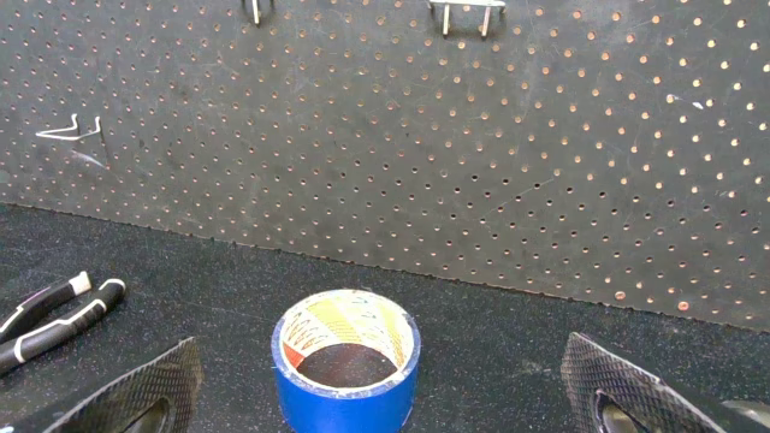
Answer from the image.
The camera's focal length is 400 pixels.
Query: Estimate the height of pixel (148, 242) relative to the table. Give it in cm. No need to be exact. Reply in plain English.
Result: Measured up from the table, pixel (148, 242) is at 0 centimetres.
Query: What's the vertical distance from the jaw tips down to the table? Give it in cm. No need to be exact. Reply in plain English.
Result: To bring its tips level with the table, the hand must descend 16 centimetres.
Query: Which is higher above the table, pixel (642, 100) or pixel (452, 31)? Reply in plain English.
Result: Of pixel (642, 100) and pixel (452, 31), pixel (452, 31) is higher.
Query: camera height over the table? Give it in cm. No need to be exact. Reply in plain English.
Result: The lens's height over the table is 24 centimetres.
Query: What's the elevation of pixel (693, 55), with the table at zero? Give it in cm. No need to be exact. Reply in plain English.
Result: Measured up from the table, pixel (693, 55) is at 21 centimetres.
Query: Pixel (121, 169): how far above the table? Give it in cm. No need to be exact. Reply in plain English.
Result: Pixel (121, 169) is 6 centimetres above the table.
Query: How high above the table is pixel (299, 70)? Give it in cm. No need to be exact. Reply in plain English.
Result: Pixel (299, 70) is 18 centimetres above the table.
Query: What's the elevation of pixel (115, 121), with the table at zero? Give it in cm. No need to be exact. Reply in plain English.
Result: Measured up from the table, pixel (115, 121) is at 11 centimetres.
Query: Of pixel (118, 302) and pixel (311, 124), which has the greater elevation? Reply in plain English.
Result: Of pixel (118, 302) and pixel (311, 124), pixel (311, 124) is higher.
